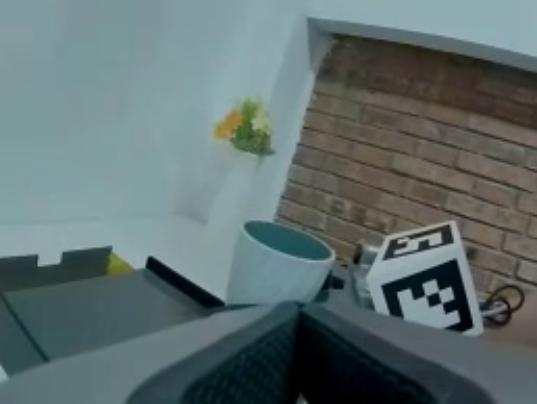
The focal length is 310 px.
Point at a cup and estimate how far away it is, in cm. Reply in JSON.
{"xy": [284, 261], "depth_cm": 21.1}
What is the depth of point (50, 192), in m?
0.50
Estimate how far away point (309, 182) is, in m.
0.96
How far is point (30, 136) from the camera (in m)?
0.44
